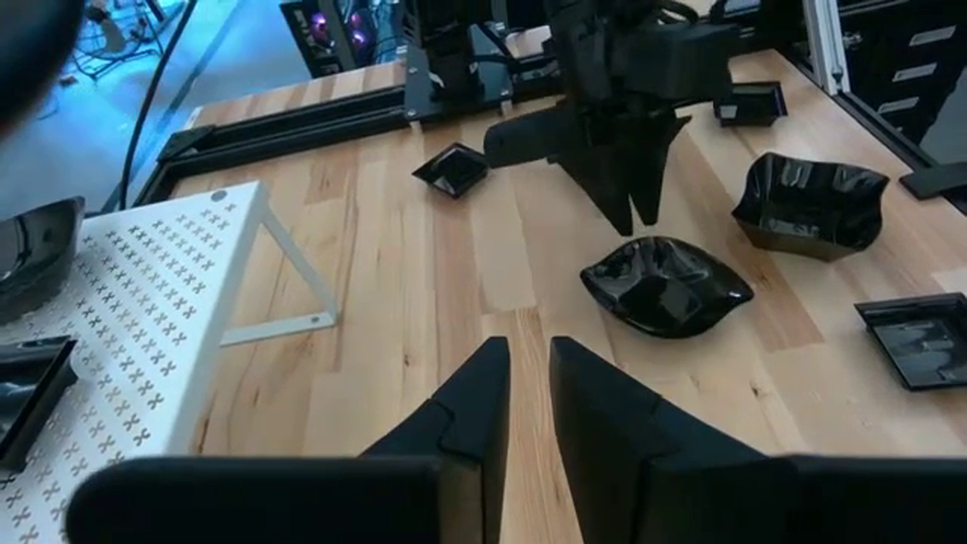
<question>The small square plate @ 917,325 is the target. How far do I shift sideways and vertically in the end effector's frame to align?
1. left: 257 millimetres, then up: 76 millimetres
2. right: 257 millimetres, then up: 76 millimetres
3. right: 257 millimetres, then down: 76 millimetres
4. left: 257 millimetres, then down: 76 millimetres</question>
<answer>3</answer>
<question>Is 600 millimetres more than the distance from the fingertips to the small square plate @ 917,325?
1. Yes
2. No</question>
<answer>1</answer>
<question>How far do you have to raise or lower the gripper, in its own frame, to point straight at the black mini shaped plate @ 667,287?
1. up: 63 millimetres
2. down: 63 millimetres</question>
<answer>2</answer>
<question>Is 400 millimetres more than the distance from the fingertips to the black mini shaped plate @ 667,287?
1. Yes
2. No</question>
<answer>1</answer>
